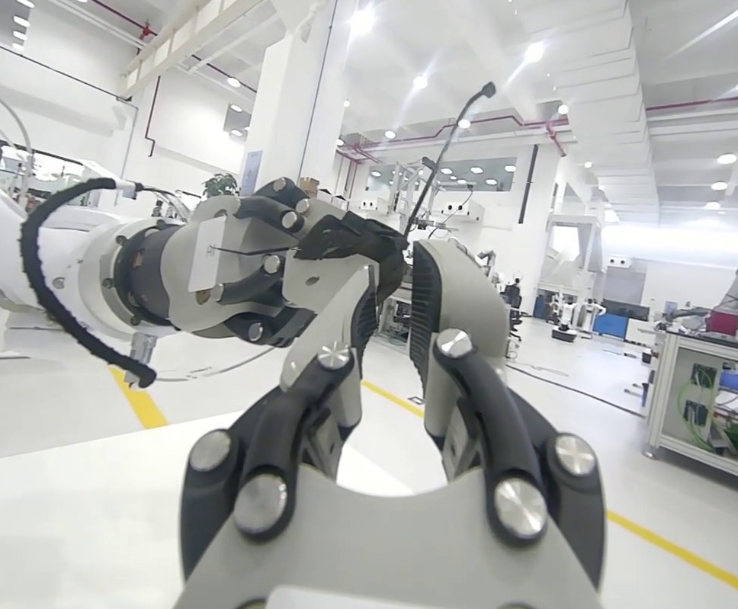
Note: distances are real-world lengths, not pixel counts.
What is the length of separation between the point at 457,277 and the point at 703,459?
3.25 m

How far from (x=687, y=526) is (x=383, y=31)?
593.7cm

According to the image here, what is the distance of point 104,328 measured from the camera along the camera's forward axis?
0.21m

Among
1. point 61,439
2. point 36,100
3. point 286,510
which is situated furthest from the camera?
point 36,100

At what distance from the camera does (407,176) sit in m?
4.54

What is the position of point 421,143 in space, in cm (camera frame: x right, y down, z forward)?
(108.0, -329.4, 649.8)

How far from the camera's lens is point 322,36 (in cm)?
437.4

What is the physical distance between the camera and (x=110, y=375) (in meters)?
2.16

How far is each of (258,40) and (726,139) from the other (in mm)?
7319

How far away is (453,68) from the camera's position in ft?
15.87

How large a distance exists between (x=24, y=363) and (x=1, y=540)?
2.36m

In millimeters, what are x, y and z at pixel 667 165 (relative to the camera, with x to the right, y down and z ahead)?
(5059, -2349, 5130)

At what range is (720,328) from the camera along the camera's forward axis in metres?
2.46

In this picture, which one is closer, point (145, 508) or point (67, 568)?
point (67, 568)

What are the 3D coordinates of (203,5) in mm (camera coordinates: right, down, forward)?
(-2518, -4574, 4871)

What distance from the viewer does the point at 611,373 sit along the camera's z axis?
470.1cm

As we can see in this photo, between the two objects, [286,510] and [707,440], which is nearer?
[286,510]

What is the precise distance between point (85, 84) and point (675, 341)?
355.40 inches

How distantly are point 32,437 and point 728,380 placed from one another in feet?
13.70

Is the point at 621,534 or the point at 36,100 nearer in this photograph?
the point at 621,534

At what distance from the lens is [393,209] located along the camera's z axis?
14.308 feet

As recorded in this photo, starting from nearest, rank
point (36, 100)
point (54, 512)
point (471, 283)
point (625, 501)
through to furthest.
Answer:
point (471, 283) → point (54, 512) → point (625, 501) → point (36, 100)

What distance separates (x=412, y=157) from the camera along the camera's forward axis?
6.59 m
